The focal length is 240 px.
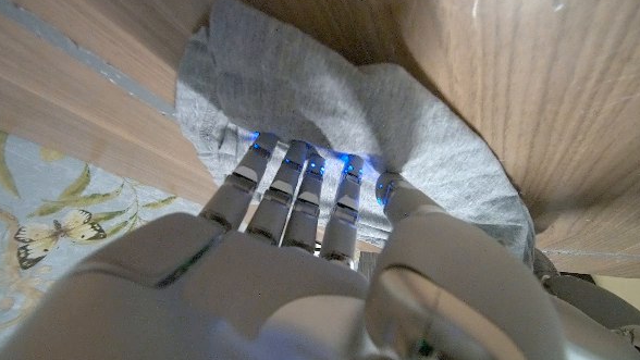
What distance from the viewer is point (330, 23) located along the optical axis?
0.391ft

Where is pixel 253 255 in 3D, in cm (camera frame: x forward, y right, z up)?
(6.6, -1.9, -1.9)

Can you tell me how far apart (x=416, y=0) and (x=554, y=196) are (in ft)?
0.86

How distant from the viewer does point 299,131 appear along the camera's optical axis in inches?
5.35

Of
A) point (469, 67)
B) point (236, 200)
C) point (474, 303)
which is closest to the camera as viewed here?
point (474, 303)

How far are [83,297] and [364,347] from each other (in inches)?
2.30

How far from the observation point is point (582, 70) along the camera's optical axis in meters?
0.12

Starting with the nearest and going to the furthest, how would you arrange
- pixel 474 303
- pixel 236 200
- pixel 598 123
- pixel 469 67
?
pixel 474 303, pixel 236 200, pixel 469 67, pixel 598 123

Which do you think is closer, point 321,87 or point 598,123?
point 321,87

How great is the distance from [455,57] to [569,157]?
5.65 inches

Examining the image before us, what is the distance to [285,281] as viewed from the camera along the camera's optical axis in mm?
62

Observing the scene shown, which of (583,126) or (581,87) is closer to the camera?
(581,87)

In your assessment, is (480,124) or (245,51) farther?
(480,124)

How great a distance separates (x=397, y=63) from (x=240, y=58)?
0.08 meters

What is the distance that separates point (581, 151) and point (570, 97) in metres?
0.07

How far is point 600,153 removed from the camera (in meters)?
0.18

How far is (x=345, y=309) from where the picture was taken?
0.06 meters

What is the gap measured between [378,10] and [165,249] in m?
0.12

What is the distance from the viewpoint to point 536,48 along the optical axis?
0.374 ft

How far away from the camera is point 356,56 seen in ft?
0.44

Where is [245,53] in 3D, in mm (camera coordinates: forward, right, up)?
(115, -35, 54)

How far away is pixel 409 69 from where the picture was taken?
0.13m

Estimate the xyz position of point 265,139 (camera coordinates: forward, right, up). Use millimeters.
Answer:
(135, -31, 20)
